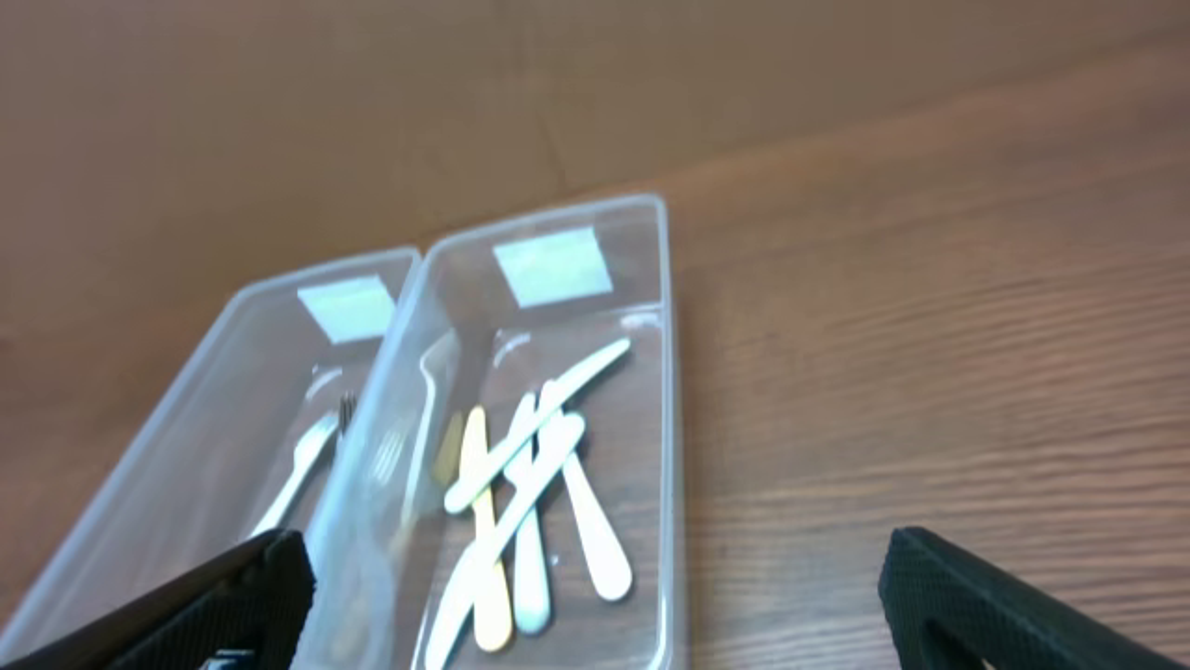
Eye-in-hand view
- Hey, how wide's the white label at (555, 268)?
[a] 0.05 m
[b] 0.13 m
[c] 0.08 m
- c
- Compute the depth of the white label at (555, 268) in camera coordinates.
[a] 0.84 m
[b] 0.27 m
[c] 0.47 m
[d] 0.15 m
- c
